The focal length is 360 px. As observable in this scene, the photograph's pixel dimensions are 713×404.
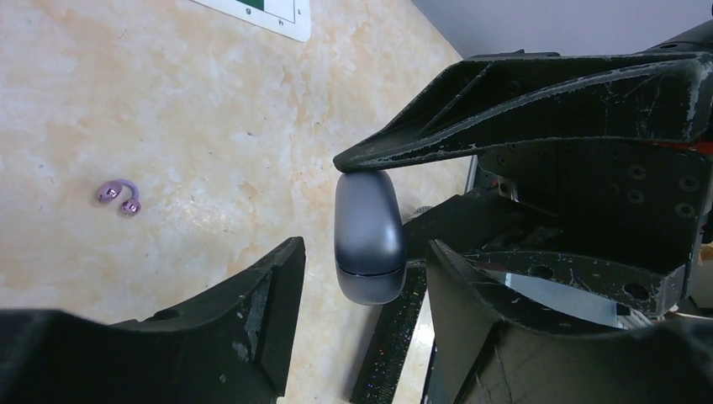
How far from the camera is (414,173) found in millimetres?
486

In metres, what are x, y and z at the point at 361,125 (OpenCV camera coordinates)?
(-0.001, -0.094, 0.448)

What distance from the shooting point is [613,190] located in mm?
136

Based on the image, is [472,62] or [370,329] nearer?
[472,62]

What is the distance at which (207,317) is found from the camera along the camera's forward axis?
7.0 cm

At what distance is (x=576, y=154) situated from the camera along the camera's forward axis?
143mm

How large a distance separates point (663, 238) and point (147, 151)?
0.331m

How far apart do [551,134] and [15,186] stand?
1.039 feet

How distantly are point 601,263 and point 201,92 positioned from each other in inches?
13.12

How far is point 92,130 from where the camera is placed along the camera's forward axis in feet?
0.893

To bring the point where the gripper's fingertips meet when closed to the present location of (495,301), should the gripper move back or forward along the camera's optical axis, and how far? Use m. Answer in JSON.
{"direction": "back", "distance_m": 0.065}

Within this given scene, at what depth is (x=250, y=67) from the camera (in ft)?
1.214

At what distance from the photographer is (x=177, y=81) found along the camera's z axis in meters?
0.321

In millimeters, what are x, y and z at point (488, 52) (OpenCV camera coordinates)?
(241, -284, 687)

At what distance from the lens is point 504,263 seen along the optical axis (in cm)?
15.5

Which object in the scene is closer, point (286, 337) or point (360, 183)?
point (286, 337)

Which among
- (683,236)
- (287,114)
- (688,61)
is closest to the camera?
(688,61)

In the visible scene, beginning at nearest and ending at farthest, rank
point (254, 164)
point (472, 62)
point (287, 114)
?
point (472, 62)
point (254, 164)
point (287, 114)

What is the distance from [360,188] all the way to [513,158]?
81mm

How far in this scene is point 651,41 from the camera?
0.586 m

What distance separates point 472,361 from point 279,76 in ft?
1.213

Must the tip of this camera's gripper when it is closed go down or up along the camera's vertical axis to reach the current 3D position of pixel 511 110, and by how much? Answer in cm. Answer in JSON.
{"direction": "up", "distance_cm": 5.0}

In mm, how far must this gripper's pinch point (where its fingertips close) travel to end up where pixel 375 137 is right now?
50

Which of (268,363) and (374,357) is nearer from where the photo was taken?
(268,363)

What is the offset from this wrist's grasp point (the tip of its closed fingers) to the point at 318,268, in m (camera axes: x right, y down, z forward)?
(-0.044, 0.048, 0.216)

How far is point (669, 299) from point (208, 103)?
0.349 meters

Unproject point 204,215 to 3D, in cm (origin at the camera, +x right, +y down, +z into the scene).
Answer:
(-13.5, 1.1, 31.0)
